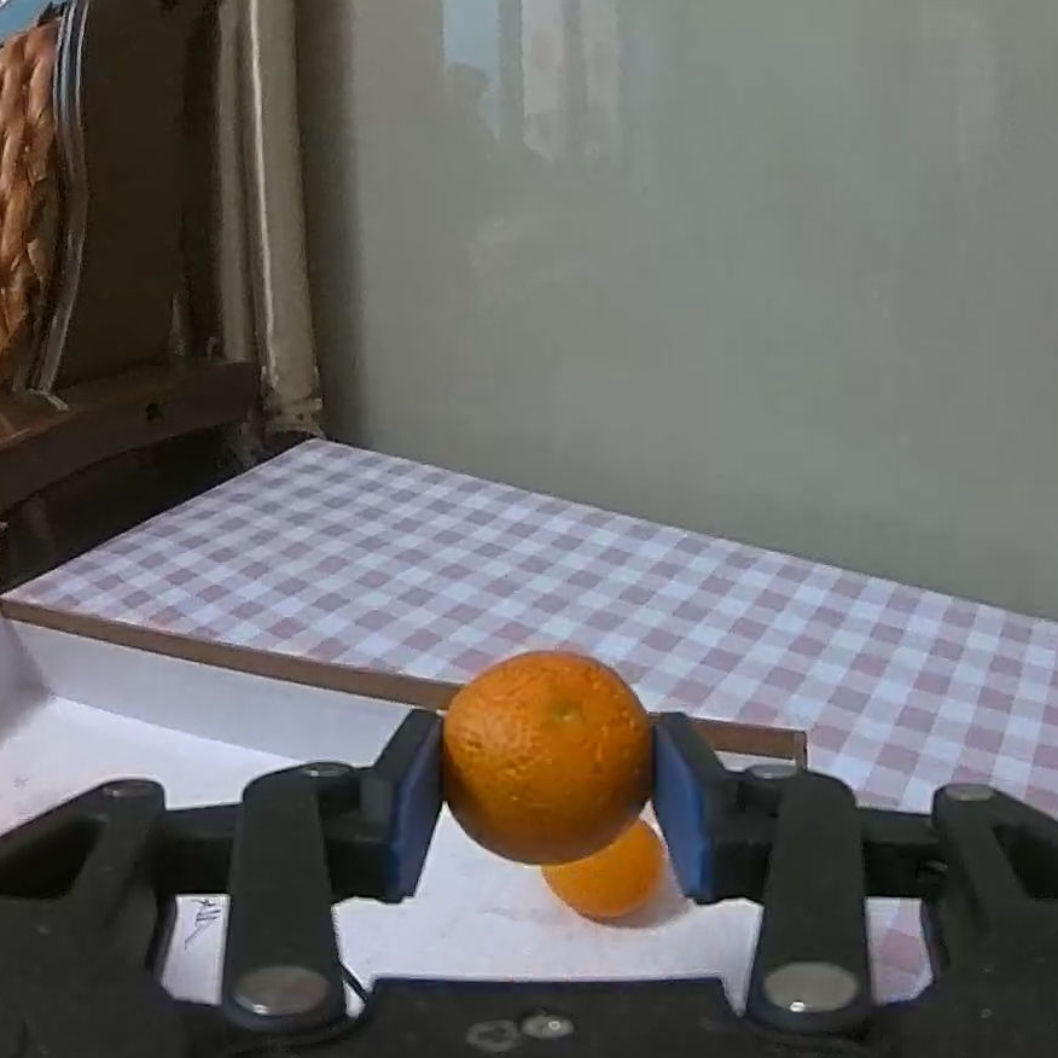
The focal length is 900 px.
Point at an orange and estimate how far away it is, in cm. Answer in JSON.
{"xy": [547, 743], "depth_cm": 12.5}
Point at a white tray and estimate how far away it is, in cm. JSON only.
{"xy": [30, 704], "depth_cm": 33.3}
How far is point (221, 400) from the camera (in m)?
0.599
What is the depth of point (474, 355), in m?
0.597
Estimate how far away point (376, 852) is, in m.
0.094
